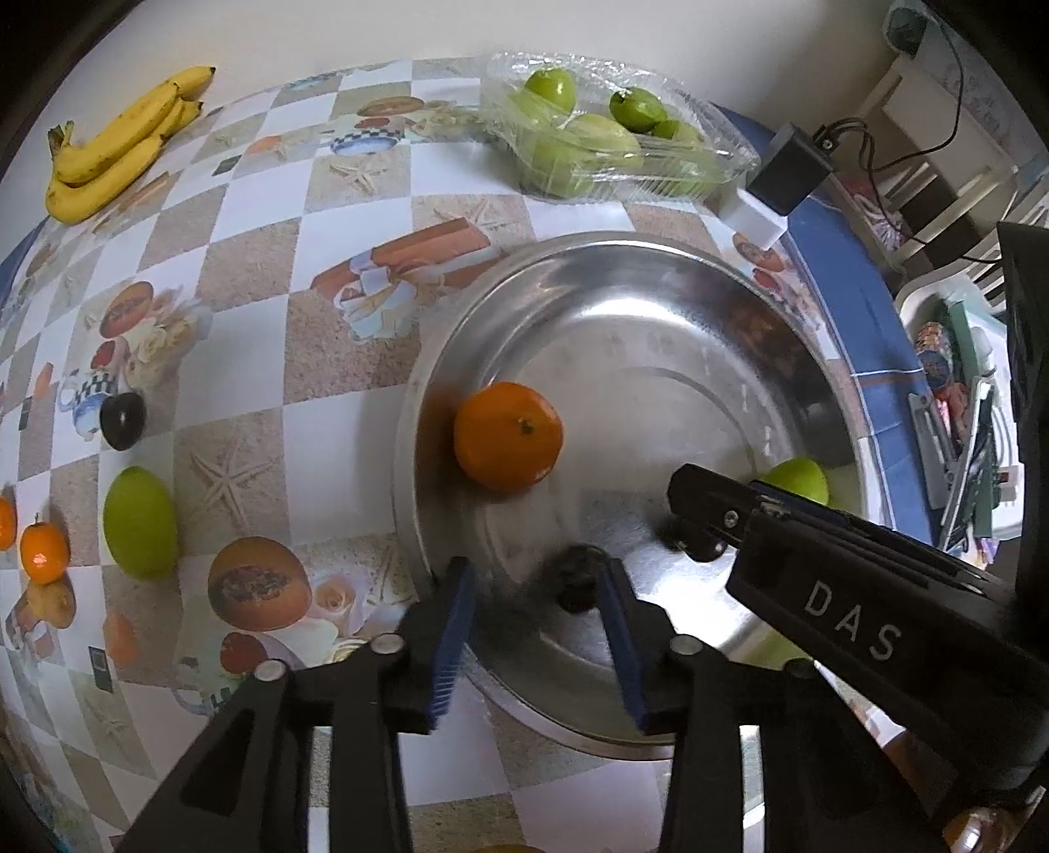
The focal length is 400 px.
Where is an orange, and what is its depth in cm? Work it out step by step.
Position in the image: (508, 430)
Edges: (477, 392), (537, 482)
Size in pixels = √((537 − 477)² + (482 − 392)²) = 108 px
Physical size ≈ 3.8 cm
Depth = focal length × physical size ÷ size in pixels = 400 × 3.8 ÷ 108 = 14.1 cm
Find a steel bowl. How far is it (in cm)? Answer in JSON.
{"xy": [661, 359], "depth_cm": 19.1}
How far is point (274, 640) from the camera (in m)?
0.129
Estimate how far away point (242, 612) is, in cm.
12.8
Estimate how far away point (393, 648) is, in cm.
7.6
